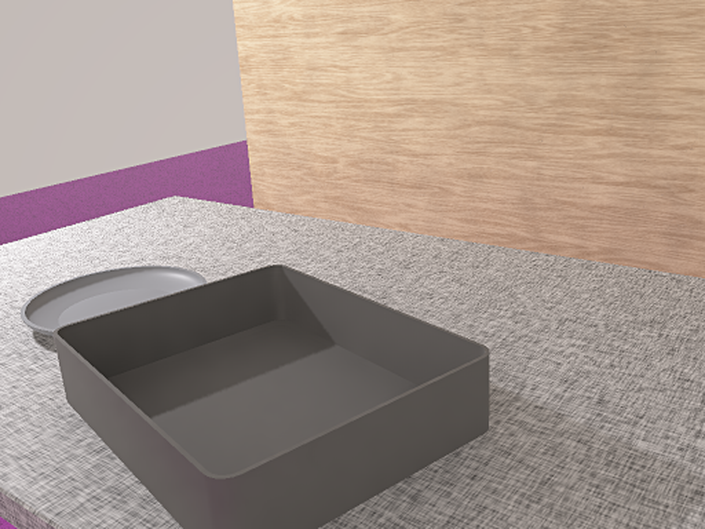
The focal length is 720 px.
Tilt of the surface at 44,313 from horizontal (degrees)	21°
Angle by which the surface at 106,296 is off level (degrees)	2°
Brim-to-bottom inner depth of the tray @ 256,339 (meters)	0.061 m
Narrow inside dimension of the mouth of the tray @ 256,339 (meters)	0.231 m
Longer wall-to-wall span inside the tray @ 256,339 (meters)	0.292 m
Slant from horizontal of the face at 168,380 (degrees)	0°
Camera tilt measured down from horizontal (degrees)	19°
